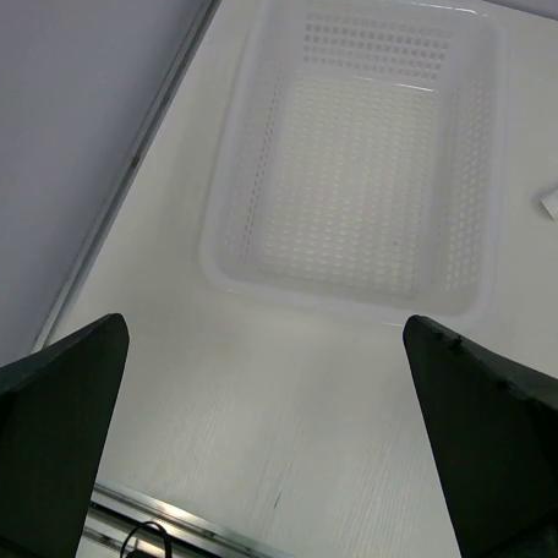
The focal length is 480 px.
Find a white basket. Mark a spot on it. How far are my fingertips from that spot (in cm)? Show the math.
Where the fingertips would meet: pixel (269, 330), depth ≈ 14.9 cm
White basket: pixel (354, 200), depth ≈ 55.2 cm
Ahead = object depth - fingertip depth = 55.2 - 14.9 = 40.3 cm
Right of the fingertips ≈ 9.2 cm
Down from the fingertips ≈ -9.9 cm
Distance = sqrt(ahead^2 + right^2 + down^2) = sqrt(40.3^2 + 9.2^2 + (-9.9)^2) = 42.5 cm
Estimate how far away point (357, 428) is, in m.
0.487
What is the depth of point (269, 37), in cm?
52.0
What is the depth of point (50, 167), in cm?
47.6
